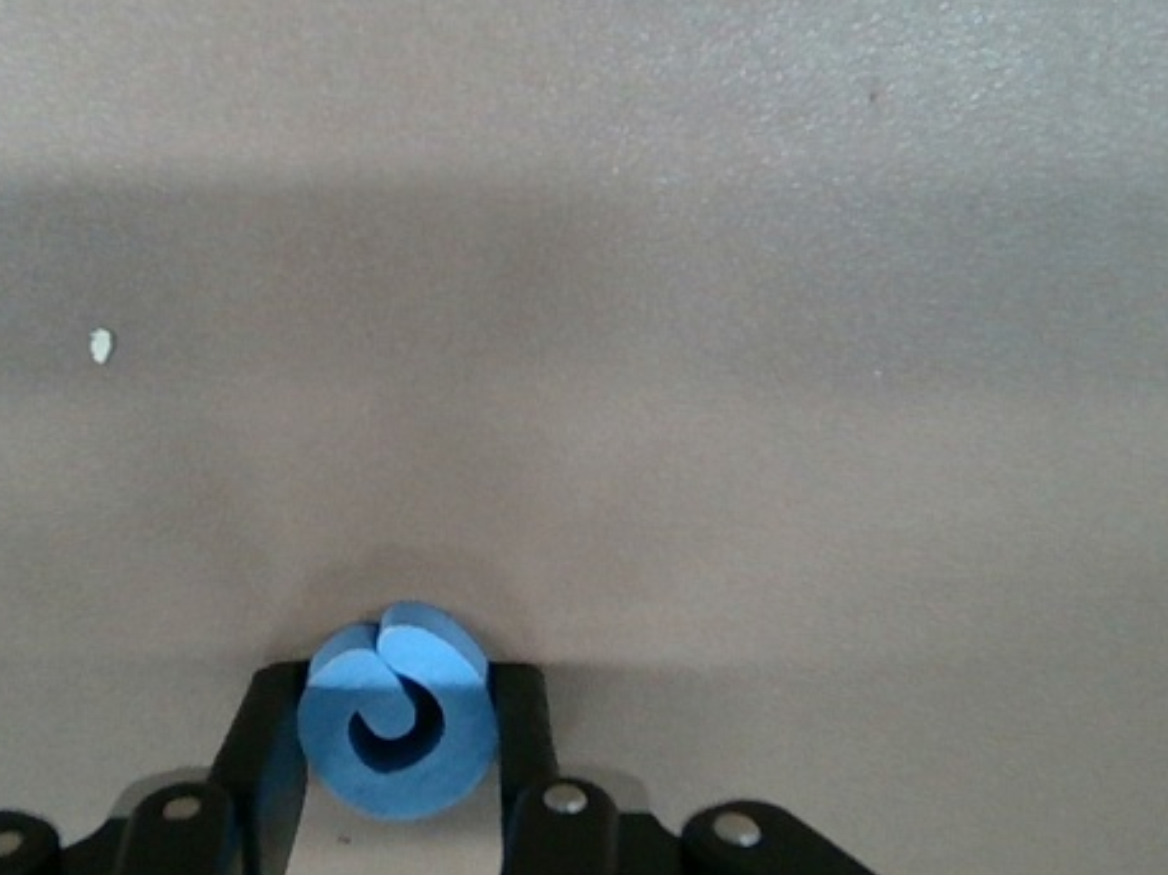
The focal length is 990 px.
Would you say the blue letter located at (398, 710) is wider than 7 centimeters? Return a boolean.

False

